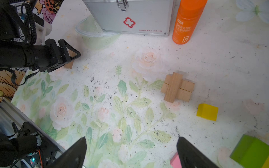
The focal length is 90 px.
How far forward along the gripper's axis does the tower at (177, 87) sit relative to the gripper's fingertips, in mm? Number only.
156
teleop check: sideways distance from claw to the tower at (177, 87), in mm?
right by 121
